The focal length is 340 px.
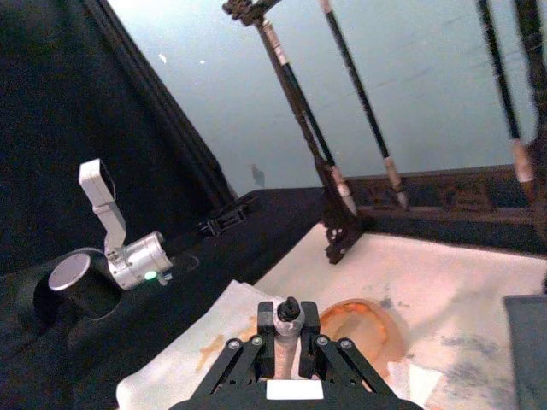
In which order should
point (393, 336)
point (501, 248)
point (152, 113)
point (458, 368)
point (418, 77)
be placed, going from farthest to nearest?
point (152, 113) > point (418, 77) > point (501, 248) > point (393, 336) > point (458, 368)

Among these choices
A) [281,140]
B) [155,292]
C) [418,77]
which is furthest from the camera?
[281,140]

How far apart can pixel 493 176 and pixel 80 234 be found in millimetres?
946

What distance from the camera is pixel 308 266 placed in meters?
0.507

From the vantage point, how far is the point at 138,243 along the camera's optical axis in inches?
18.17

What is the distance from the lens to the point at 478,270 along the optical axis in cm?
34.4

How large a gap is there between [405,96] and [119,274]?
47.8 centimetres

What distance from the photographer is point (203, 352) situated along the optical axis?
0.444 metres

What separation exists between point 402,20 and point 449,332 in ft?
1.254

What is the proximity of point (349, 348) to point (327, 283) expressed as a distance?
32.4 centimetres

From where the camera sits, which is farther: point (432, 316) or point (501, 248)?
point (501, 248)

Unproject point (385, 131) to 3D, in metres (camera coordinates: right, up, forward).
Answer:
(0.190, 0.124, 0.560)

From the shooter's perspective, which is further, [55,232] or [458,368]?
[55,232]

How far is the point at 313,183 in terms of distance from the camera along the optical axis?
0.789 metres

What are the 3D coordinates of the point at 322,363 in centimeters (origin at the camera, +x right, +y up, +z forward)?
(2.1, -6.5, 13.7)

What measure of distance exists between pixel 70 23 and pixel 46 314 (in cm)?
84.2

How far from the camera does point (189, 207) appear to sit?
3.557 feet

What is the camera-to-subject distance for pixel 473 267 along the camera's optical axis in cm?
35.1

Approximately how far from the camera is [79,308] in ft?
1.462

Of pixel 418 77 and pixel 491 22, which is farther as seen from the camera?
pixel 418 77

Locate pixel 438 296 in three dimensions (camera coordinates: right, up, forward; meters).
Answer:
(0.170, -0.094, 0.341)

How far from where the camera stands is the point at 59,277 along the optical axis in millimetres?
434

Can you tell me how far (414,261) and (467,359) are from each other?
14.5 centimetres
